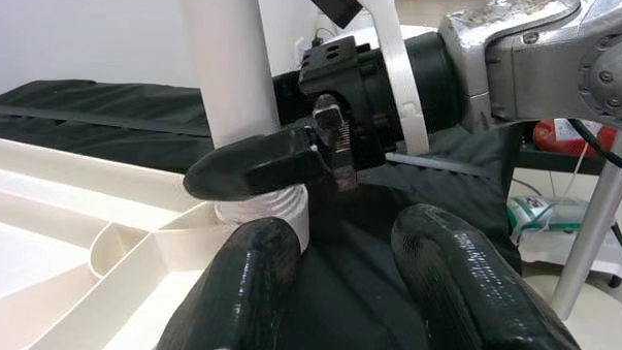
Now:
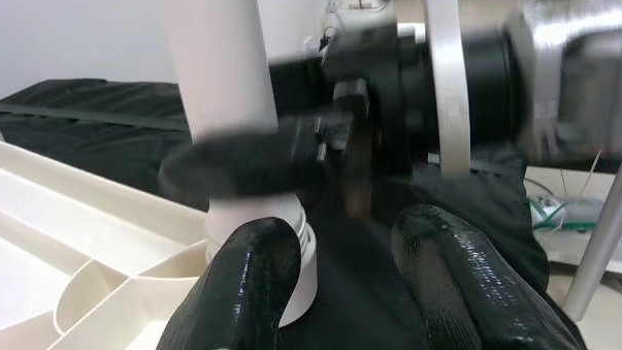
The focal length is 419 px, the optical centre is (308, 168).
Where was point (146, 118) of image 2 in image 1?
[134, 119]
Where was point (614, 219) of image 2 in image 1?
[598, 219]
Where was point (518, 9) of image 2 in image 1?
moved
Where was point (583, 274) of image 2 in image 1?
[569, 273]
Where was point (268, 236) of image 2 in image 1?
on the gripper
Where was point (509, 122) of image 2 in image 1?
moved
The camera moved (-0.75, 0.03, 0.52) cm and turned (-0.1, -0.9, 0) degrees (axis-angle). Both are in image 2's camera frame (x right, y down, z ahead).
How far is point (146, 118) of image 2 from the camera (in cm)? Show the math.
In image 1: (134, 119)
Lens distortion: small
Corrected for the turn = (134, 119) rotated by (0.1, 0.9, 0) degrees = (142, 119)
Shift in x = 142 - 146 = -4 px, too small to triangulate
Depth by eye ~ 46.3 cm
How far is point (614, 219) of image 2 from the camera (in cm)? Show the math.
In image 1: (598, 219)
Lens distortion: small
Corrected for the turn = (598, 219) rotated by (0.1, 0.9, 0) degrees = (608, 219)
Shift in x = 608 - 614 = -6 px, too small to triangulate
Depth by eye ~ 80.4 cm
